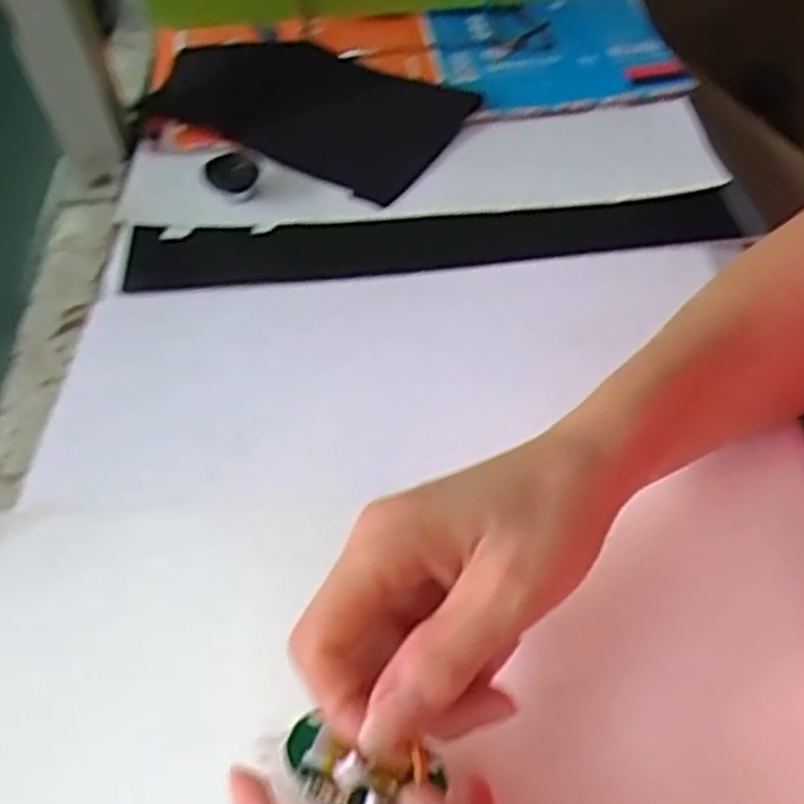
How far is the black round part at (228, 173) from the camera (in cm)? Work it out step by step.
Opposite edges: (203, 171), (259, 171)
Physical size: about 3.5 cm
Size in the image = 259 - 203 = 56 px
Focal length: about 820 px
Depth = focal length * physical size / size in the image = 820 * 3.5 / 56 = 51.2 cm
